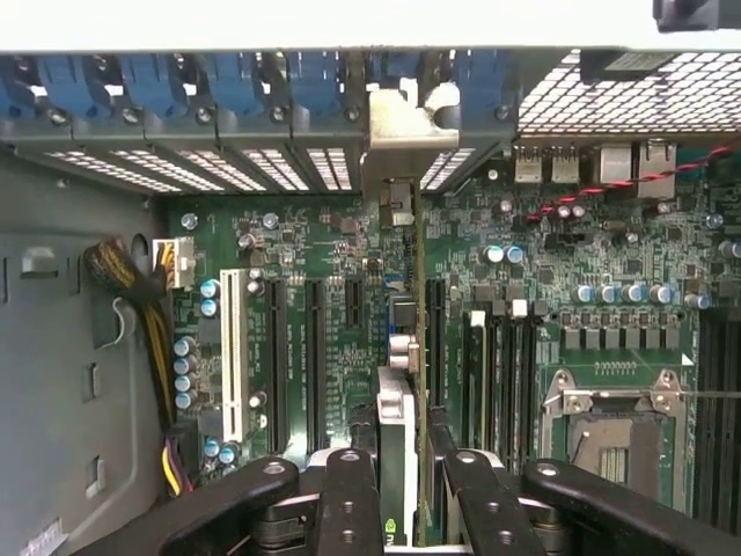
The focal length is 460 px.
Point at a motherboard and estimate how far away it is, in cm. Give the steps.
Location: (567, 298)
Edge pixels: (174, 319), (699, 335)
Size in the image = √((699 − 174)² + (335 − 319)²) = 525 px
Actual size ≈ 27.4 cm
Depth = focal length × actual size / size in the image = 460 × 27.4 / 525 = 24.0 cm
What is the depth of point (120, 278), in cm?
16.7
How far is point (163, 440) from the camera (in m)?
0.216
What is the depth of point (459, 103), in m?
0.121
